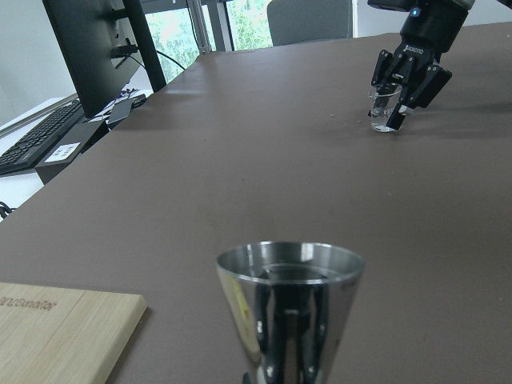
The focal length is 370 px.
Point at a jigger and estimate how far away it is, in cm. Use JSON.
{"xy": [290, 291], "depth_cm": 9.9}
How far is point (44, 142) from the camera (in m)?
0.99
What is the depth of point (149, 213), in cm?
50.0
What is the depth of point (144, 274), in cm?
40.1
